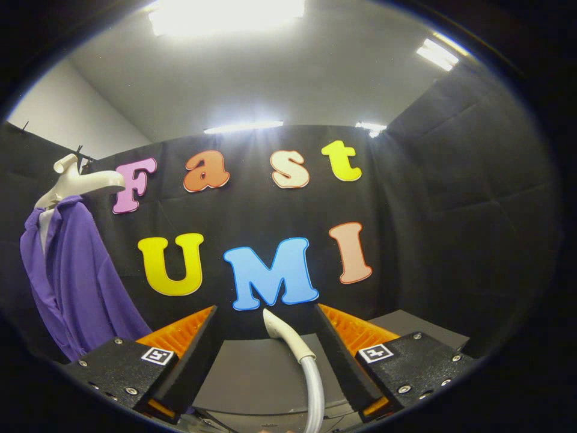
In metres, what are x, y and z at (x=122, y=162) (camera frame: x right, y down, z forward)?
(-0.917, -0.374, 0.780)

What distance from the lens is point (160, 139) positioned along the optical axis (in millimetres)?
2545

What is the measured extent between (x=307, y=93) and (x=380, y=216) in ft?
7.292

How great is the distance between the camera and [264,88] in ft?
6.384

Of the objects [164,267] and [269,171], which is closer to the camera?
[164,267]

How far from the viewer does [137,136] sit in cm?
201.9

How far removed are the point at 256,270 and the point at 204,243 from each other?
0.260 m

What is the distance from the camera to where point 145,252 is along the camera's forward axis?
0.691m

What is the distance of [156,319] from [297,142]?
119.3cm

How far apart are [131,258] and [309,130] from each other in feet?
3.886

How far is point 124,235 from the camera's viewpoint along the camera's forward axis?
2.265ft

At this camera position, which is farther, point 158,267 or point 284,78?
point 284,78

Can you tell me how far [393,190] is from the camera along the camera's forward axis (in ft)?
2.762

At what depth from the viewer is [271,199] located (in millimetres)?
857

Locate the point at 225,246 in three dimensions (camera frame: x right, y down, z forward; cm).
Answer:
(-26.3, 14.2, 78.2)

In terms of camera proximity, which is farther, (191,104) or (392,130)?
(191,104)

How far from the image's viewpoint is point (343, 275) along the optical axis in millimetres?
780
